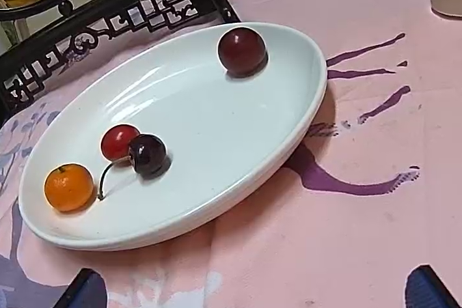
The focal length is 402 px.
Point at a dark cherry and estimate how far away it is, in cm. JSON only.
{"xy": [148, 155], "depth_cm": 27.2}
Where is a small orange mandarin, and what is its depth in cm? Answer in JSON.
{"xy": [68, 187], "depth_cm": 26.5}
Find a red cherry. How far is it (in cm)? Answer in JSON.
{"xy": [120, 141], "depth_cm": 28.8}
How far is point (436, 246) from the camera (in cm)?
17.8
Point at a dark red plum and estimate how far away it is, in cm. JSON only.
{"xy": [242, 51], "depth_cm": 32.8}
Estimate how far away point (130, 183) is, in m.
0.287
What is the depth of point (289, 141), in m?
0.216
